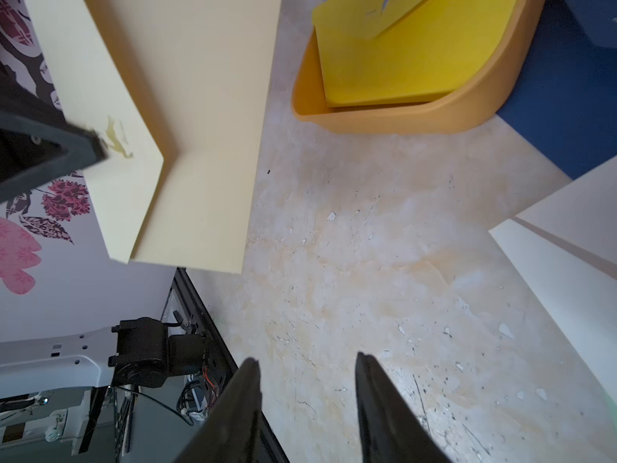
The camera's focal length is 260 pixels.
how far away is the spot at [461, 174] from the camera in this shot -> I'd say 227mm.
Range to the spot at [190, 34]? -> It's roughly 120mm from the lens.
Find the distance between the spot at [133, 345] and the camera. -> Close to 399mm.
